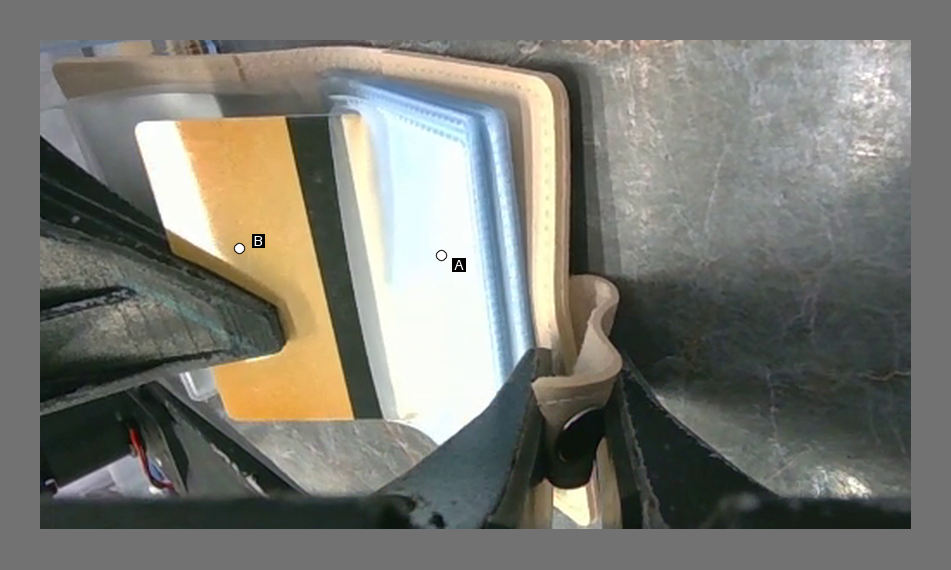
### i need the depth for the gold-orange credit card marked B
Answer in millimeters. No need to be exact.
182

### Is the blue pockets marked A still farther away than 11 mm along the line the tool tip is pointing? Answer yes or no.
yes

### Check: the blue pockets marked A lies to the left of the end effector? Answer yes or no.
yes

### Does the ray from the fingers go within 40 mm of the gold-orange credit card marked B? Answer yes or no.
no

